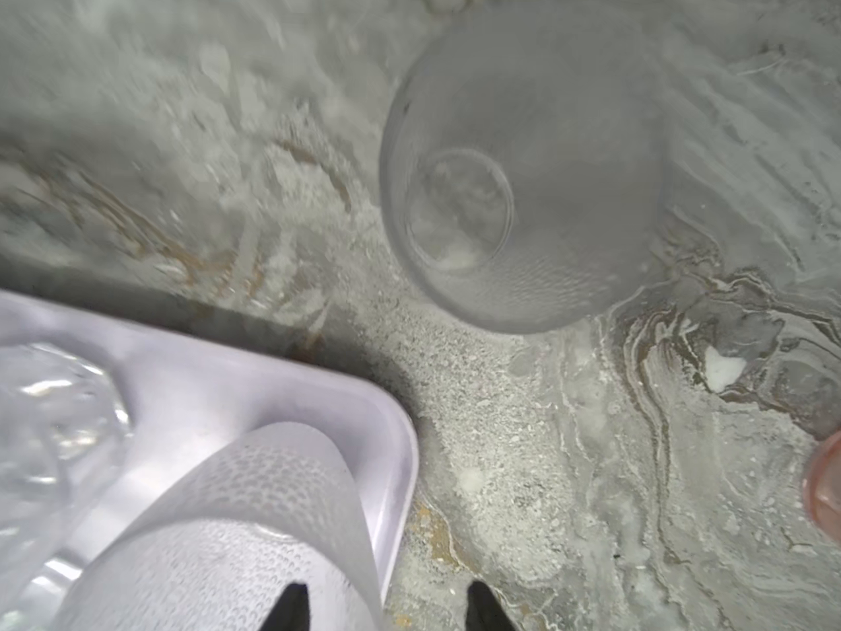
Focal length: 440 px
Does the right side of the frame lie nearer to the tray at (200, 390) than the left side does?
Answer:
No
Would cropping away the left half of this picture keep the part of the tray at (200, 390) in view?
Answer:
No
